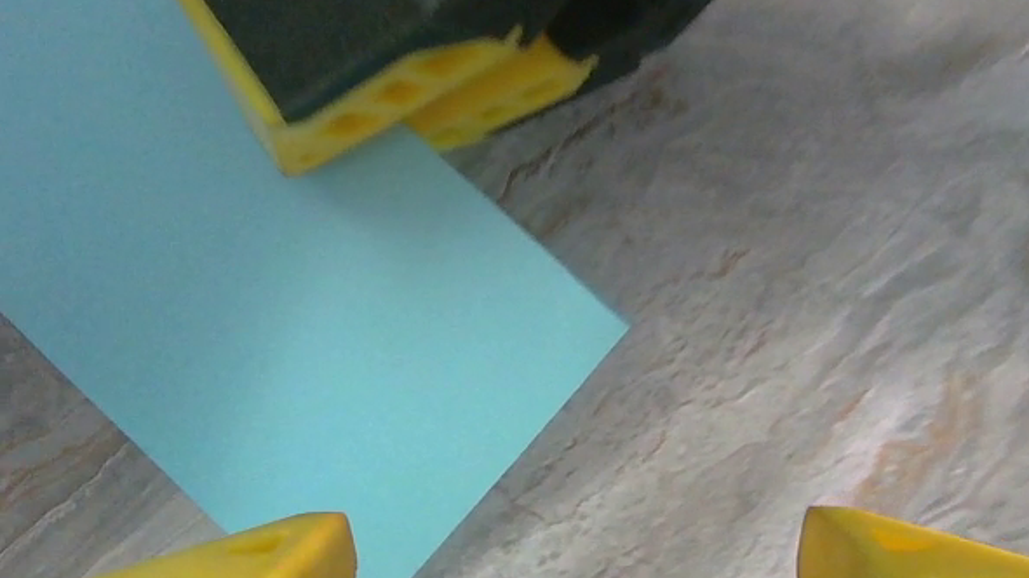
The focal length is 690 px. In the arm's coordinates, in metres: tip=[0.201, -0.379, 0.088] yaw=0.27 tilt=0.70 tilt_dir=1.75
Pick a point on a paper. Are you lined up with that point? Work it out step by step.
Paper: at (343, 338)
Where the gripper would land if it went straight down: (551, 515)
Gap right in the image ≈ -0.045 m
Gap up in the image ≈ 0.037 m
Image right, in the arm's axes = (cos(yaw), sin(yaw)) = (cos(0.27), sin(0.27)) = (0.964, 0.267)
Image up, in the arm's axes = (-sin(yaw), cos(yaw)) = (-0.267, 0.964)
Move = gap right × image right + gap up × image up = -0.045 × (0.964, 0.267) + 0.037 × (-0.267, 0.964) = (-0.053, 0.024) m
Target = tip + move = (0.201, -0.379) + (-0.053, 0.024) = (0.148, -0.355) m
Distance to move = √((-0.053)² + 0.024²) = 0.058 m
Lined up (within 0.02 m)? 0.058 ≥ 0.02, so no
